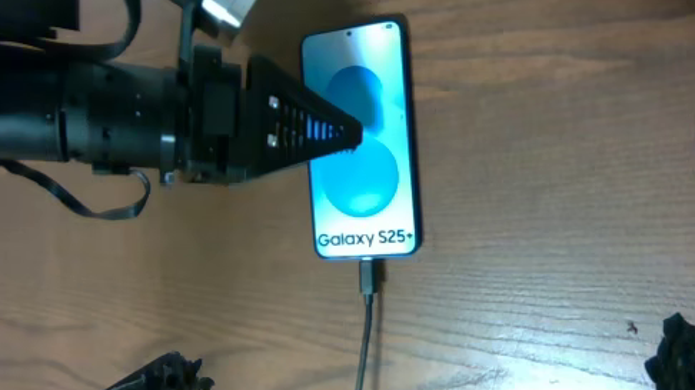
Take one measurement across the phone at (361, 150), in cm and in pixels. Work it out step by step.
True span ~ 16.1 cm
Endpoints: (353, 25), (369, 256)
Span in the image = sqrt((369 - 353)**2 + (256 - 25)**2) = 232 px
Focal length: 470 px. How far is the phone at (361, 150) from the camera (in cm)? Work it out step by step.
Depth = focal length * true span / span in the image = 470 * 16.1 / 232 = 32.6 cm
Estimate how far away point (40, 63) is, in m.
0.217
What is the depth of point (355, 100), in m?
0.321
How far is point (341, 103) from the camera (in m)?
0.327
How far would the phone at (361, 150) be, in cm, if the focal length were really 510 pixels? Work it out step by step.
Depth = focal length * true span / span in the image = 510 * 16.1 / 232 = 35.4 cm
